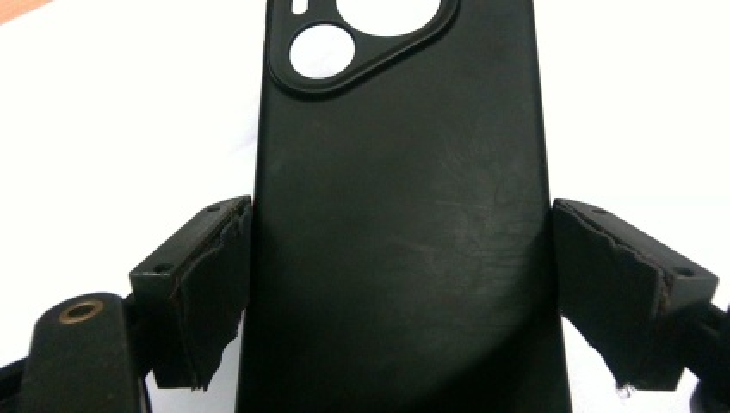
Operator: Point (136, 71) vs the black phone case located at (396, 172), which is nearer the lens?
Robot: Looks like the black phone case located at (396, 172).
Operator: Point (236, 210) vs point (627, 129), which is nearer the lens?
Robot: Looks like point (236, 210).
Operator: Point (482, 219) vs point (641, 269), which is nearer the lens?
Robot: Looks like point (641, 269).
